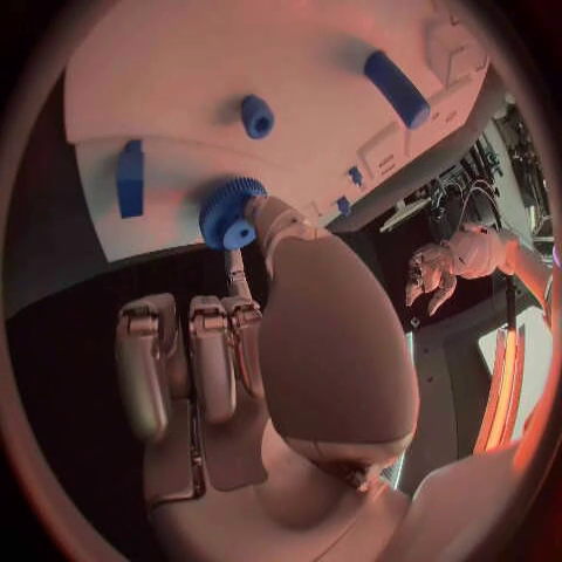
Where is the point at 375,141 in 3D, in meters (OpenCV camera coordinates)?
(0.103, -0.118, 0.122)

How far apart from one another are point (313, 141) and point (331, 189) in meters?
0.113

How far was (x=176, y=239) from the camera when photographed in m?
0.135

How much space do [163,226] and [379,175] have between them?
0.953 ft

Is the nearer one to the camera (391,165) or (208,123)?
(208,123)

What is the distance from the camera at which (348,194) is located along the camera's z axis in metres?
0.243

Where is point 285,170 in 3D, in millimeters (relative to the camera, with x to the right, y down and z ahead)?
(7, -77, 124)

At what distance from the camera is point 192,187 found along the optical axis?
9.4cm

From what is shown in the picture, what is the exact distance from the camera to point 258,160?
0.101 metres

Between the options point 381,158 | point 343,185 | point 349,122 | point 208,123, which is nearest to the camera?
point 208,123

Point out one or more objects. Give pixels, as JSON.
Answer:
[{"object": "blue toothed wheel", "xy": [233, 211]}]

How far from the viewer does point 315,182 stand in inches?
6.49

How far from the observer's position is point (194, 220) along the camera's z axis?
0.416ft

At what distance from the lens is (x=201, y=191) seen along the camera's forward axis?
10.2 centimetres

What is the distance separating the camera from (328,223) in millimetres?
348

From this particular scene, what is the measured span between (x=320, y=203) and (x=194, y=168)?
0.192m

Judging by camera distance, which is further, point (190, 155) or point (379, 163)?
point (379, 163)
